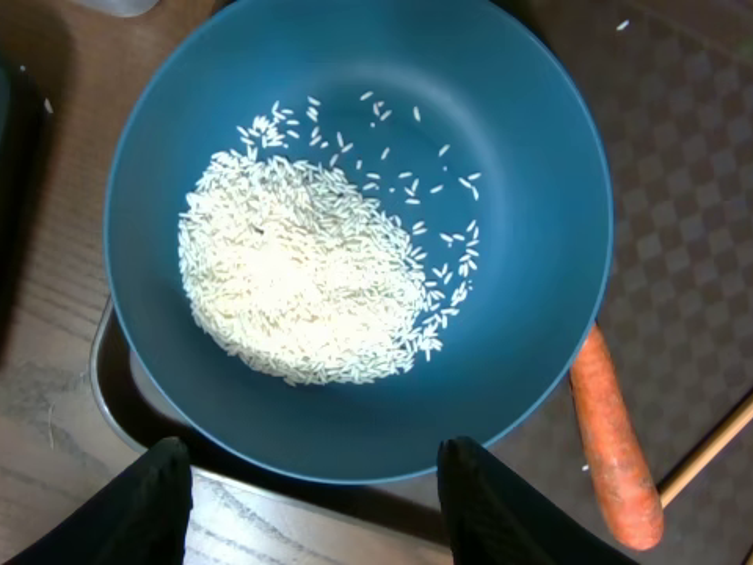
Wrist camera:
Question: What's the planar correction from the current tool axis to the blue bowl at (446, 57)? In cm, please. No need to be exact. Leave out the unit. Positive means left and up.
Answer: [-6, 6]

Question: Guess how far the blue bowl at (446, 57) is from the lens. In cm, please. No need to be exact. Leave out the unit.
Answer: 21

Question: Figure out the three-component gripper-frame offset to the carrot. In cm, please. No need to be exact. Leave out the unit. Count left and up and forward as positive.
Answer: [-15, -12, 11]

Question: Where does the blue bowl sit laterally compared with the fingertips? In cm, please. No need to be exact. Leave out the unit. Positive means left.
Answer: -6

